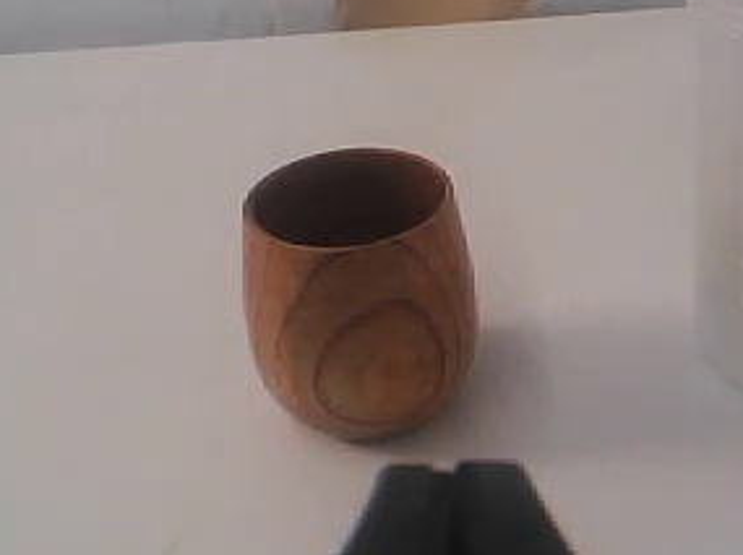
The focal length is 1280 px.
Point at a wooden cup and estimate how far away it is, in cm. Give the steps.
Pixel: (355, 293)
Edges: (343, 149), (376, 442)
Apparent size = √((376 − 343)² + (442 − 149)²) = 295 px
True size ≈ 9.4 cm
Depth = focal length × true size ÷ apparent size = 1280 × 9.4 ÷ 295 = 40.8 cm
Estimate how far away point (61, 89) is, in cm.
67.0
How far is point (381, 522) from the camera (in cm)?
10.2
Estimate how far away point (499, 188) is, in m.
0.550
